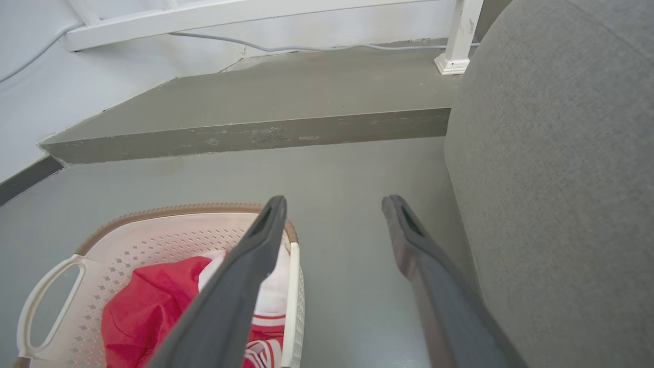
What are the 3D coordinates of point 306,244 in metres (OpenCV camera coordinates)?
(-0.033, 0.105, 0.421)

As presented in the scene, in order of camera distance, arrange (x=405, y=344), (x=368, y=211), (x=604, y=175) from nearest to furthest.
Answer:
(x=604, y=175), (x=405, y=344), (x=368, y=211)

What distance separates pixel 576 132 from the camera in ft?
0.479

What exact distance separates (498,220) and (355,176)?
0.301 m

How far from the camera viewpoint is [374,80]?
1.916ft

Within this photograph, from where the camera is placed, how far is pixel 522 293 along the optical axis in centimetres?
17.9

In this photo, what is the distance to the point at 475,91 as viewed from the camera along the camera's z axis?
0.901 feet

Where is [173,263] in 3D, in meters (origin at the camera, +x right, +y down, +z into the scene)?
(-0.216, 0.116, 0.348)

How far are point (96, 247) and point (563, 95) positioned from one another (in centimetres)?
49.2

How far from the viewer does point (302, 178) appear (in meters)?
0.516

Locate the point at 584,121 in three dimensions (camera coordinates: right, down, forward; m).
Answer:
(0.154, -0.036, 0.143)

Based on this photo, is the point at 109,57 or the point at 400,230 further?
the point at 109,57

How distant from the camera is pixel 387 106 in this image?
1.692 feet

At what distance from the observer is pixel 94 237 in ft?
0.990

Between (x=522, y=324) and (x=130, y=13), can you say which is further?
(x=130, y=13)

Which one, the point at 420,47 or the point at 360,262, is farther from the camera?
the point at 420,47

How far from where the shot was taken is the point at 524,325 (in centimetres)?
17.3

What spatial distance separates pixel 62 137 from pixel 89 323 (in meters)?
0.562

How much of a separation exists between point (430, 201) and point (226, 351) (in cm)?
43.4

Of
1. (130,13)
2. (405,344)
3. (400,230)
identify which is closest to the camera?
(400,230)

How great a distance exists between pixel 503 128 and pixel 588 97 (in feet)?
0.243

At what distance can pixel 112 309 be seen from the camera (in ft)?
0.958

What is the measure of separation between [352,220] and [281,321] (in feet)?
0.648
